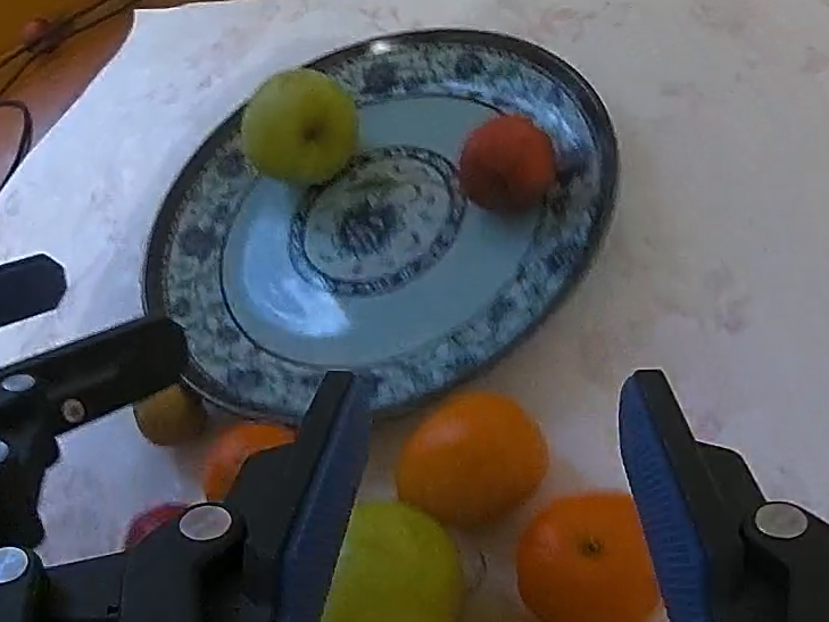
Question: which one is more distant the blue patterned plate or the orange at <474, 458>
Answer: the blue patterned plate

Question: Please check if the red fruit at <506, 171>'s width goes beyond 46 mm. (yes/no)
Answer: no

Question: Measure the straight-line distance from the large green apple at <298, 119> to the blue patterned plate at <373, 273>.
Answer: ~61 mm

